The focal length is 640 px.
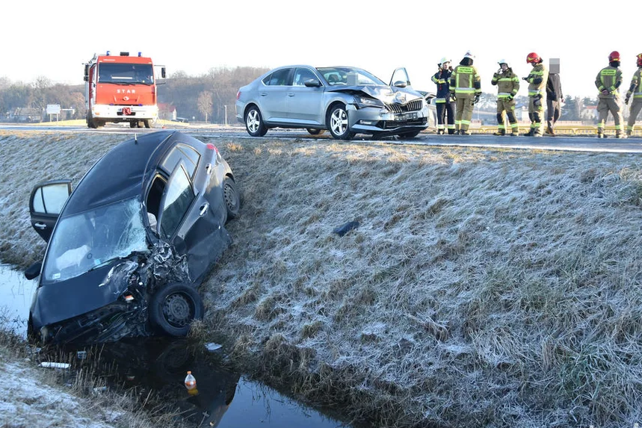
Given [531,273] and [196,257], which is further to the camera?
[196,257]

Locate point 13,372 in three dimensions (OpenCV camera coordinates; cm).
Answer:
(-295, 152, 610)

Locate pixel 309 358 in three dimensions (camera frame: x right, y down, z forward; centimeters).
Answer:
(-13, 161, 722)

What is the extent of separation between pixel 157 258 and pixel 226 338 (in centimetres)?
135

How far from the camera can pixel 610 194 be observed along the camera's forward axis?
23.7ft

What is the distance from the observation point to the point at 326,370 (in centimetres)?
693

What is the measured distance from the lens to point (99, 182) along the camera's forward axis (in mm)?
8553

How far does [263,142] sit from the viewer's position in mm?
13701

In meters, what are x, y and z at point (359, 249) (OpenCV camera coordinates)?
(0.50, 0.46, 8.44)

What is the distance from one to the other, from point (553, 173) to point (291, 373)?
4.06 meters

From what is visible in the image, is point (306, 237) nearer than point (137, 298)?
No

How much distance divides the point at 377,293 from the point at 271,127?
8175 millimetres

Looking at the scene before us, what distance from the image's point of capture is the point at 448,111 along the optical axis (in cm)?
1666

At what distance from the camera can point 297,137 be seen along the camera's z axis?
14620mm

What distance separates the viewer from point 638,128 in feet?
69.1

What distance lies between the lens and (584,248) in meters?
6.51

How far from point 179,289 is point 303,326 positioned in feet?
5.46

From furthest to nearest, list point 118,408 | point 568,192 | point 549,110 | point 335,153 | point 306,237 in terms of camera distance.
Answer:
point 549,110 > point 335,153 > point 306,237 > point 568,192 > point 118,408

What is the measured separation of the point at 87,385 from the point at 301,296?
2.85m

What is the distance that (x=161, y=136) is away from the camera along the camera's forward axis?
9777mm

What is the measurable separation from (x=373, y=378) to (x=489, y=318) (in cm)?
130

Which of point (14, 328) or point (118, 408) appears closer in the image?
point (118, 408)

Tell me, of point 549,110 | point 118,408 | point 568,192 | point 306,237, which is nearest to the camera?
point 118,408
